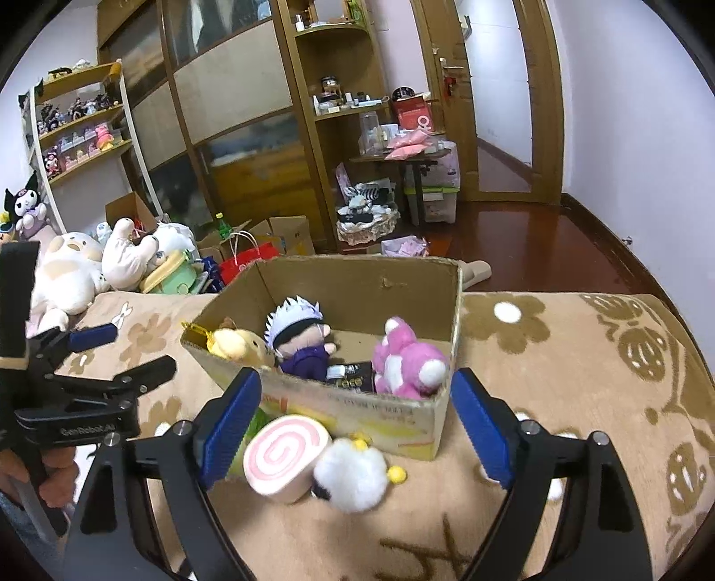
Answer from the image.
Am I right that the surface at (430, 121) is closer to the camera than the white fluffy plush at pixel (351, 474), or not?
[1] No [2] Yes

1

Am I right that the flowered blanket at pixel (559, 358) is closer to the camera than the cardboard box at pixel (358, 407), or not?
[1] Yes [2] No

2

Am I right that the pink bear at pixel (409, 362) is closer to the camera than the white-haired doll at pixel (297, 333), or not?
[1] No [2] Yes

2

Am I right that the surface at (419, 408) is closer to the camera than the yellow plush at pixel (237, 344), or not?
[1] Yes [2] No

1

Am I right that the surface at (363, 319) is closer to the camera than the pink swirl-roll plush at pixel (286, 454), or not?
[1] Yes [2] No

2

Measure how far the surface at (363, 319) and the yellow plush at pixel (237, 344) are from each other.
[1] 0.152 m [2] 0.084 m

1

